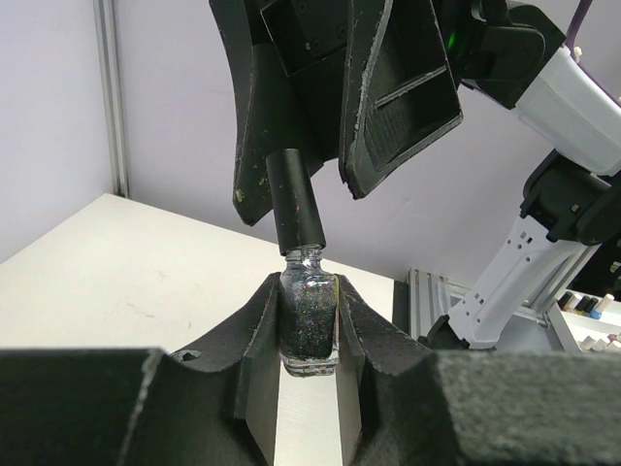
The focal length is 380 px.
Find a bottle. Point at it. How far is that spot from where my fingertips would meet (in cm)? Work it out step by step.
Where the fingertips would meet: at (308, 282), depth ≈ 14.9 cm
Bottle: at (309, 290), depth ≈ 12.1 cm
Forward = object depth - fingertip depth = 12.1 - 14.9 = -2.8 cm
Right of the fingertips ≈ 0.0 cm
Down from the fingertips ≈ -0.1 cm
Distance = √(forward² + right² + down²) = √((-2.8)² + 0.0² + (-0.1)²) = 2.8 cm
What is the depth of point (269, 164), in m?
0.14
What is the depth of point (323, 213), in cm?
86.3
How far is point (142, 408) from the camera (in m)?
0.04
